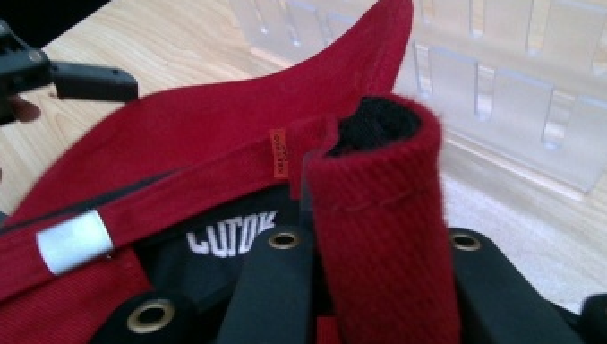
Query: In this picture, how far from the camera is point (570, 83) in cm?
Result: About 23.6 centimetres
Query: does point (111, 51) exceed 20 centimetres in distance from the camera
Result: Yep
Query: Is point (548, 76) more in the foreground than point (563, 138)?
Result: Nope
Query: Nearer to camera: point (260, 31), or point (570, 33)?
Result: Point (570, 33)
